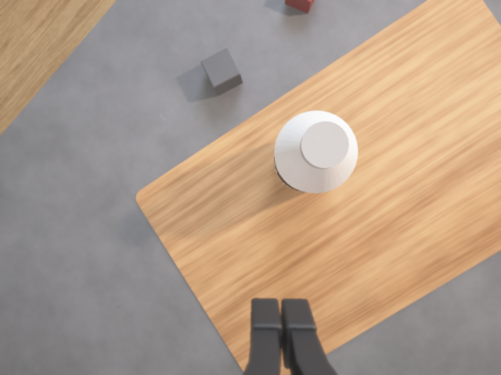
Question: Say how far the tool tip is from the block at (221, 72).
Answer: About 286 mm.

Question: Along the gripper's forward direction, how far do the fingertips have left to the bottle at (316, 151)?
Answer: About 115 mm along the axis.

Question: Figure out the distance from the fingertips to point (418, 105).
Answer: 328 mm.

Question: From the jaws, how far left or right is the bottle at (316, 151)?
Answer: 33 mm to the right to line up with the bottle at (316, 151).

Question: How far ahead of the fingertips is point (109, 87), measured along the gripper's pointing direction?
Answer: 300 mm or so.

Question: so is point (227, 105) left of the tool tip or what
(Y/N)
Answer: Y

